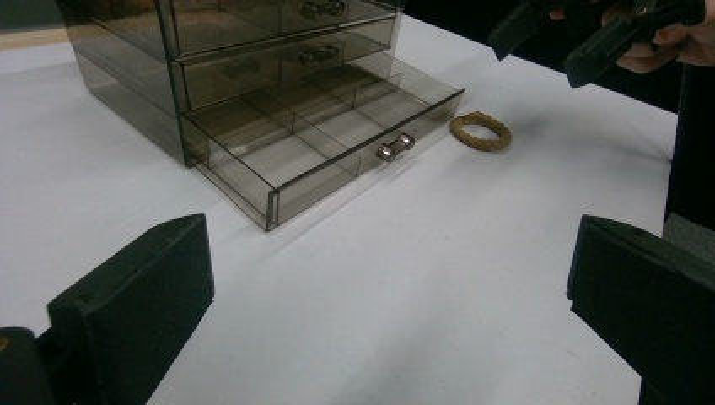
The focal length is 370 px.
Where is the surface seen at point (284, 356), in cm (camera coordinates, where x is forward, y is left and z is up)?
(16.1, 3.3, -6.8)

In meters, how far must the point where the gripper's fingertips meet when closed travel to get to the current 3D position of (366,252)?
0.102

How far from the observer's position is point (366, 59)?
343 millimetres

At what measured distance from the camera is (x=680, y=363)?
0.062 m

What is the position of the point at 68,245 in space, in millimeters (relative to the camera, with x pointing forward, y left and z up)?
(184, 147, -22)

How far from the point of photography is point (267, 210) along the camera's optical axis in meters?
0.202

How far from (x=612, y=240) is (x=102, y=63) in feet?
1.005

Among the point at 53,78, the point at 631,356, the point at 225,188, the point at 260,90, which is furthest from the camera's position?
the point at 53,78

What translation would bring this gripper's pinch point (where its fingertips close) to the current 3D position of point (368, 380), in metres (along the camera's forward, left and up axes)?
(0.046, 0.005, -0.070)

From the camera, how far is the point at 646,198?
11.96 inches

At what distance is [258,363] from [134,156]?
0.167 metres

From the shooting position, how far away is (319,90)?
0.305 metres

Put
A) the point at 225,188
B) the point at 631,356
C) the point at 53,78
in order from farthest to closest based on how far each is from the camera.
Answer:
1. the point at 53,78
2. the point at 225,188
3. the point at 631,356

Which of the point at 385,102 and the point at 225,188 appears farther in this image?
the point at 385,102

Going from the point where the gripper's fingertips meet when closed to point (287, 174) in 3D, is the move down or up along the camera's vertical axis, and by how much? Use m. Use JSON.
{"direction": "up", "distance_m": 0.027}

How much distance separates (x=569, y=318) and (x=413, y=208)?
11.0 centimetres

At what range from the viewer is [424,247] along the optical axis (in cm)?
22.3

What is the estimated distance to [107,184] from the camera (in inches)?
8.60

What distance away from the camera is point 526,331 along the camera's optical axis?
0.191m

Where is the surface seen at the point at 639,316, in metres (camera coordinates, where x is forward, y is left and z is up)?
(0.068, -0.053, -0.021)

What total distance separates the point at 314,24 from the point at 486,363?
24.3 centimetres

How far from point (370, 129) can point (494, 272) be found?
15.9 cm

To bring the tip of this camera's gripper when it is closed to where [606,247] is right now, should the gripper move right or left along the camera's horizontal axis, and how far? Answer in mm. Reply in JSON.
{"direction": "right", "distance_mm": 40}

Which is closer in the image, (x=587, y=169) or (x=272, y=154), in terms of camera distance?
(x=272, y=154)

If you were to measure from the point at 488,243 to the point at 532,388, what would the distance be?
8.9 cm

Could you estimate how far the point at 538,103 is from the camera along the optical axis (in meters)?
0.412

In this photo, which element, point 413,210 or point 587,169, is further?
point 587,169
